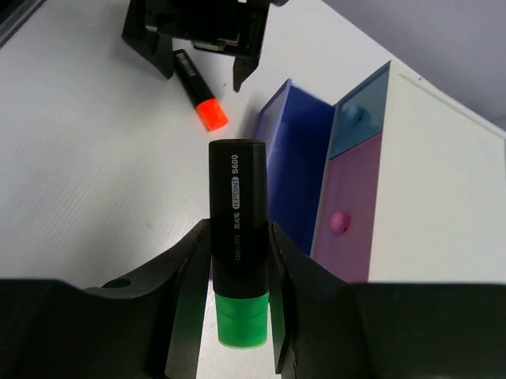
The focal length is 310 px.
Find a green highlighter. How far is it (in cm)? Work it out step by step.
Position in the image: (238, 167)
Endpoints: (236, 140), (243, 348)
Size in pixels = √((243 - 236)² + (348 - 140)²) = 208 px
True size ≈ 9.3 cm
Depth = focal length × true size / size in pixels = 310 × 9.3 / 208 = 13.9 cm
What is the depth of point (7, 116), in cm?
28.9
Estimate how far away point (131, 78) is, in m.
0.348
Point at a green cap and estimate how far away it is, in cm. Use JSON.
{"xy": [241, 317], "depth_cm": 13.7}
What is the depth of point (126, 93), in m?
0.341
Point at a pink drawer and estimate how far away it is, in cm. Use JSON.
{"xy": [343, 233], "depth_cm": 26.6}
